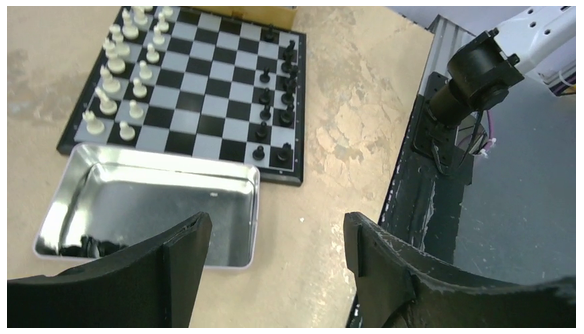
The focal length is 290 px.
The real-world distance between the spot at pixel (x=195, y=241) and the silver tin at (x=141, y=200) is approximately twenty-four centimetres.
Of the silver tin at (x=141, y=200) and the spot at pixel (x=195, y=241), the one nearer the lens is the spot at pixel (x=195, y=241).
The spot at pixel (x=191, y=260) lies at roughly twelve centimetres from the camera.
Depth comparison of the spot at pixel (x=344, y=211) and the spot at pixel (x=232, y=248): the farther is the spot at pixel (x=344, y=211).
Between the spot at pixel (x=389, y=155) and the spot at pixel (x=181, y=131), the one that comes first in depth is the spot at pixel (x=181, y=131).
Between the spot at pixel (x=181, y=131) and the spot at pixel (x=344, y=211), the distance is twenty-three centimetres.
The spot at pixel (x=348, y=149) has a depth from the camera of forty-three centimetres.
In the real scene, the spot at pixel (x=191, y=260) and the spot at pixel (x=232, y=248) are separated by twenty-two centimetres, point to point.
